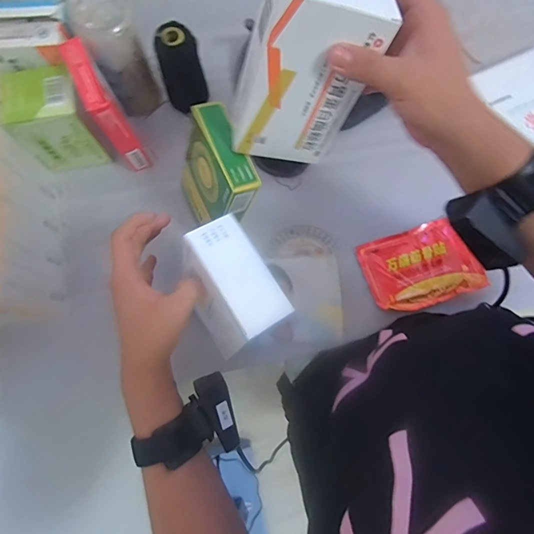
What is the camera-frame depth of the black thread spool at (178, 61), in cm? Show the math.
Opposite edges: (165, 22), (189, 112)
True size parallel to the image plane: about 11.5 cm
Size in pixels = sqrt((189 - 165)^2 + (112 - 22)^2) = 93 px
Focal length: about 400 px
Depth = focal length * true size / size in pixels = 400 * 11.5 / 93 = 49.5 cm
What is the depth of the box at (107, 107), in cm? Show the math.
Opposite edges: (61, 44), (137, 171)
True size parallel to the image plane: about 16.8 cm
Size in pixels = sqrt((137 - 61)^2 + (171 - 44)^2) = 148 px
Depth = focal length * true size / size in pixels = 400 * 16.8 / 148 = 45.4 cm
